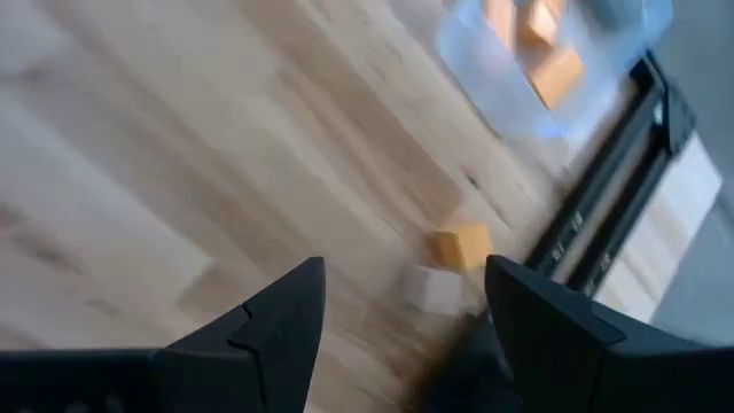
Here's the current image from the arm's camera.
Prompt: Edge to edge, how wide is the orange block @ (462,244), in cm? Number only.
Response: 4.4

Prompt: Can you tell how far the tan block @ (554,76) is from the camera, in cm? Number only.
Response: 31.6

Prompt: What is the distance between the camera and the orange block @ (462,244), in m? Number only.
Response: 0.282

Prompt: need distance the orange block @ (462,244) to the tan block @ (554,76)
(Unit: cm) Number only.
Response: 16.9

